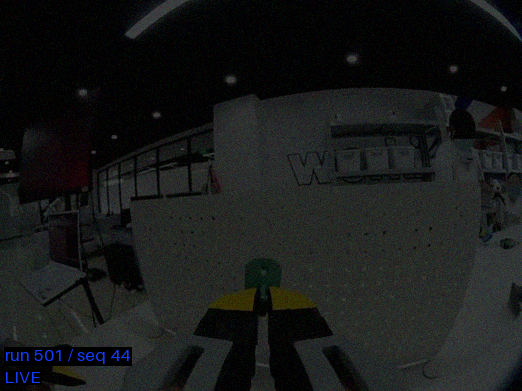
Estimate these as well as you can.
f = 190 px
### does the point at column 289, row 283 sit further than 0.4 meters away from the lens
no

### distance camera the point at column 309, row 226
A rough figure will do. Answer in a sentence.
That's 0.25 meters.

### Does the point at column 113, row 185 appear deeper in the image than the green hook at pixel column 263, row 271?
yes

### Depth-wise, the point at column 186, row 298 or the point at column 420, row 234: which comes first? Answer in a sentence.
It looks like the point at column 420, row 234 is nearer.

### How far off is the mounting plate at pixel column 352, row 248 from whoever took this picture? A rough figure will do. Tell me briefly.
About 0.23 meters from the camera.

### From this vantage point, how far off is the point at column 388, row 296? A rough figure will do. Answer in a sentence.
I'd estimate 0.21 meters.

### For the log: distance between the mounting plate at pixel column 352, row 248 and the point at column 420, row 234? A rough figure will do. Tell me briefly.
Best guess: 0.11 meters.

